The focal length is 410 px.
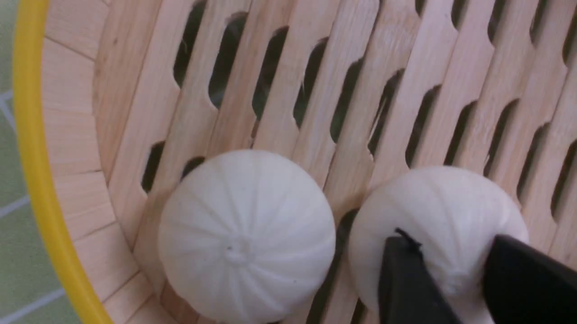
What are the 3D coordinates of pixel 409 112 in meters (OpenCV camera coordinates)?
(0.042, -0.019, 0.144)

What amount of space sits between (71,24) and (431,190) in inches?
4.53

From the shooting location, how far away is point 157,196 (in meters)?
0.143

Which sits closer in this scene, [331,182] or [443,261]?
[443,261]

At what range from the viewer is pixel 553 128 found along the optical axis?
5.89 inches

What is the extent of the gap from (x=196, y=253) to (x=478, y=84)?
4.43 inches

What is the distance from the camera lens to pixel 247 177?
11.7 cm

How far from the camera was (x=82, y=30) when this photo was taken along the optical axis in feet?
0.415

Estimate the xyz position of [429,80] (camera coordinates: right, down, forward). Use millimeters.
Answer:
(49, -31, 145)

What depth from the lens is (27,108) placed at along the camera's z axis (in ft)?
0.341

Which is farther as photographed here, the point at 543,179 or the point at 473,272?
the point at 543,179

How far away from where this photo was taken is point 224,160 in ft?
0.404

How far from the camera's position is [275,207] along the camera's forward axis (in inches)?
4.38

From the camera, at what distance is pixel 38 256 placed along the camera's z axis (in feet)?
0.564

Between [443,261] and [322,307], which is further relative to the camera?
[322,307]

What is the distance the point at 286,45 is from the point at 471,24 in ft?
0.218

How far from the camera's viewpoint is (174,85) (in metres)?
0.141

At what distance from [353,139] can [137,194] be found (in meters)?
0.077

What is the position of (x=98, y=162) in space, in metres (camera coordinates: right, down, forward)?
(-0.065, -0.002, 0.138)

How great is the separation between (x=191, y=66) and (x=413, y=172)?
8.2 centimetres

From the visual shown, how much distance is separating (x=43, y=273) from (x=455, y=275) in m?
0.162
